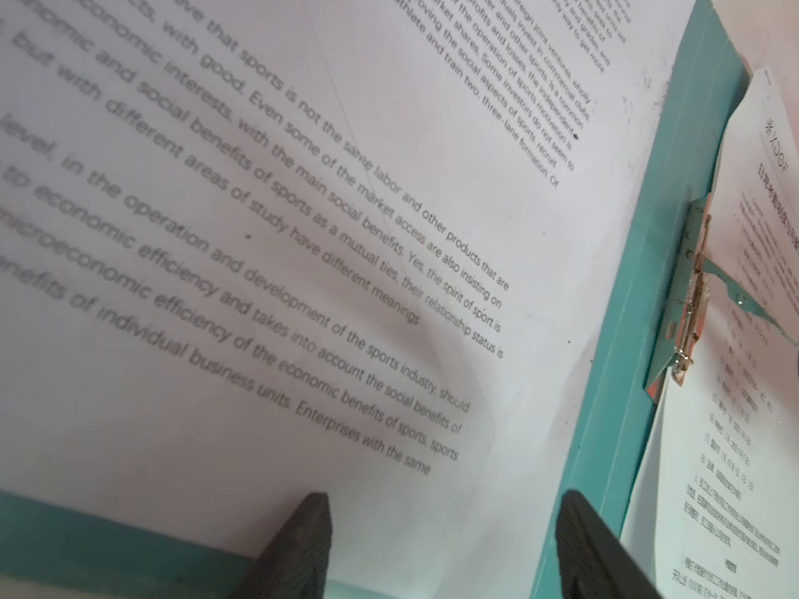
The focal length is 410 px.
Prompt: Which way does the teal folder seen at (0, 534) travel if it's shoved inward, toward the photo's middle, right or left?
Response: right

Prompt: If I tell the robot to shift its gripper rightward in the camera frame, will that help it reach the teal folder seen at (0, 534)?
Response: no

